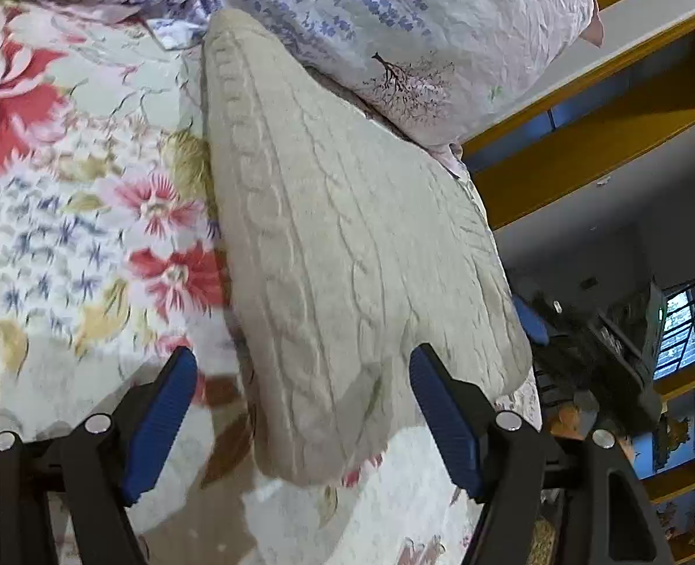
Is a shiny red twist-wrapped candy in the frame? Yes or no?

No.

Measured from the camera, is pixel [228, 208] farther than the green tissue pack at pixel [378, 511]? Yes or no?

I can't answer that: there isn't a green tissue pack in the photo.

Need depth of the floral bedspread at pixel [17, 208] from the camera.

The estimated depth of the floral bedspread at pixel [17, 208] from the camera is 8.3 cm.

